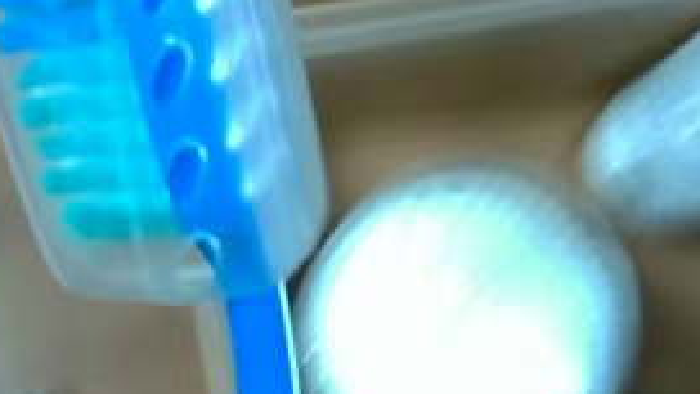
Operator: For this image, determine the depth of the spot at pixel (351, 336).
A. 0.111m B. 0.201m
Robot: B
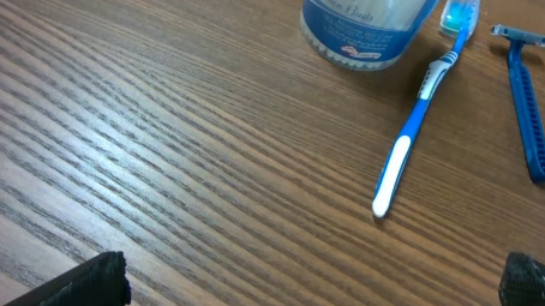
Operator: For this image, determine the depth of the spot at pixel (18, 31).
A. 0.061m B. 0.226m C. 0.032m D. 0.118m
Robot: B
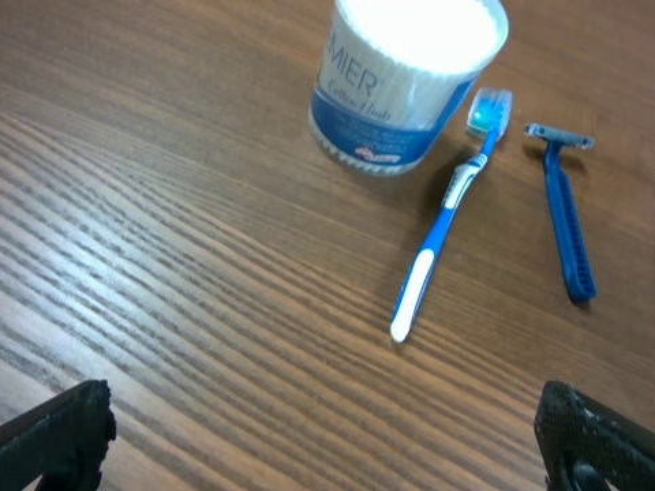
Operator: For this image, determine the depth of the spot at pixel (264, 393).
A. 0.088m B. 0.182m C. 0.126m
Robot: B
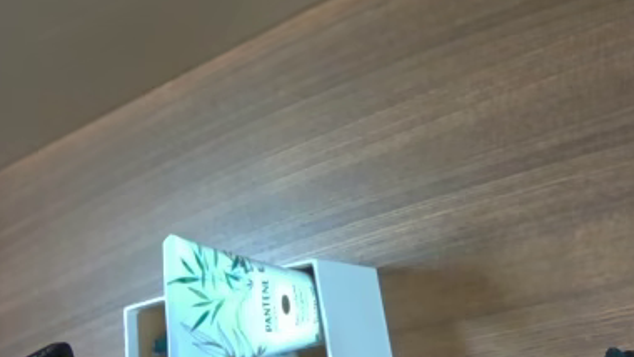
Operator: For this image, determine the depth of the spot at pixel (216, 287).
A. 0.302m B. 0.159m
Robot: A
